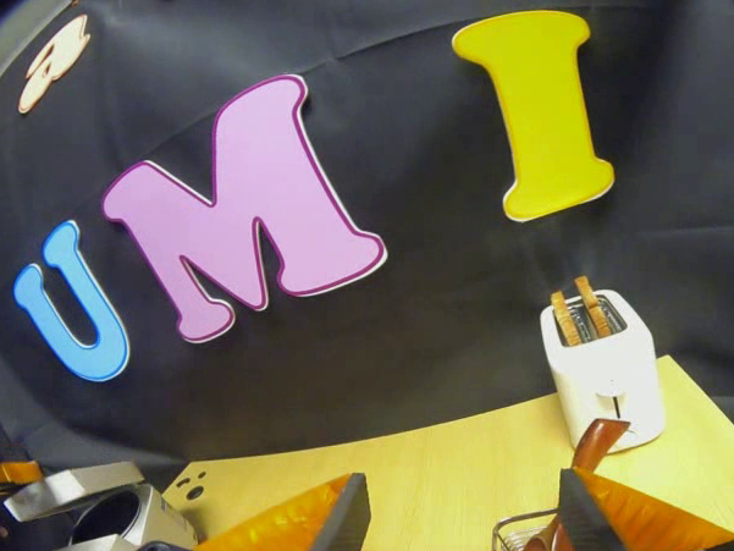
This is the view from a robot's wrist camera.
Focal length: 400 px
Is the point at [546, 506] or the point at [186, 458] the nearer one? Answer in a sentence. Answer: Comparing how far the point at [546, 506] and the point at [186, 458] are from the camera, the nearer is the point at [546, 506].
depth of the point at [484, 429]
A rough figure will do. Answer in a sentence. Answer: The point at [484, 429] lies at roughly 0.55 m from the camera.
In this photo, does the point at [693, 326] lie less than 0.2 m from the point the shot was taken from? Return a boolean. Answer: false
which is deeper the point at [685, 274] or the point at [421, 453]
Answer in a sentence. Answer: Seen from the camera, of the point at [685, 274] and the point at [421, 453] the further one is the point at [421, 453].
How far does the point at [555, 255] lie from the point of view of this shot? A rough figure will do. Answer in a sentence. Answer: The photo places the point at [555, 255] at a depth of 0.50 m.
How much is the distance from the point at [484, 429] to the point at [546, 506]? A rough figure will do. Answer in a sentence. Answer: The straight-line distance between the point at [484, 429] and the point at [546, 506] is 0.22 m.
